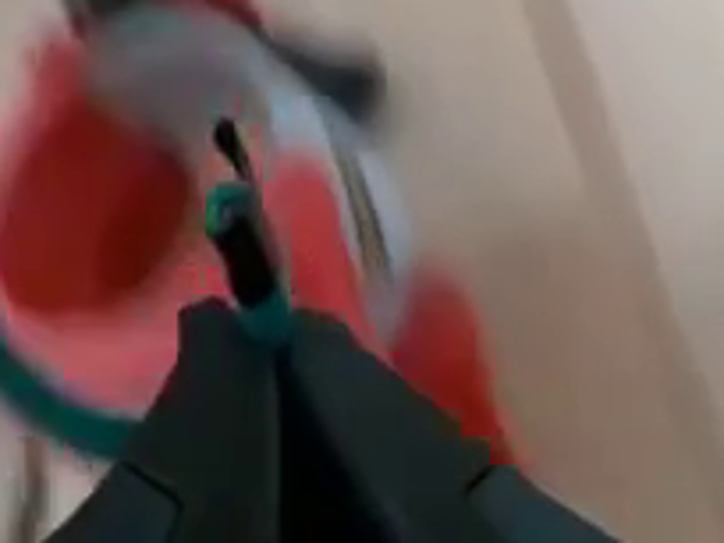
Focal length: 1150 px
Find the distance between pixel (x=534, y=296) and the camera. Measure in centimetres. 23.9 cm.
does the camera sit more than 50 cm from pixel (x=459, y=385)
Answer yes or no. No.
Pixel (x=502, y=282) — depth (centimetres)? 24.4 cm.
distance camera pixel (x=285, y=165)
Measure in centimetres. 19.8 cm.
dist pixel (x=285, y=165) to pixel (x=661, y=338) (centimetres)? 7.8 cm.
